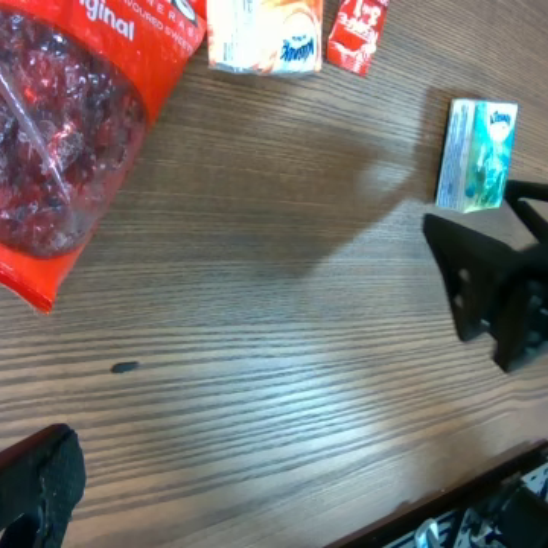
- Is the gripper currently to the right of the red bag at (5, 92), so that it must move left?
- yes
- Needed: the hand-frame displacement taking the fingertips to the red packet at (356, 29). No need to be exact. Use a full sentence.
- The arm brings its fingertips to the red packet at (356, 29) by translating the gripper 15 mm right, 75 mm up and 219 mm forward.
- Measured only along the gripper's pointing direction, how far away from the fingertips is the red bag at (5, 92)? No need to be exact. Use a full sentence.
- Moving straight along its axis, the tool tip reaches the level of the red bag at (5, 92) after 75 mm.
- Does the hand have to go higher or lower in its camera image to point at the red bag at (5, 92)? Use a full sentence.
- In image space, the end effector points at the red bag at (5, 92) after moving up.
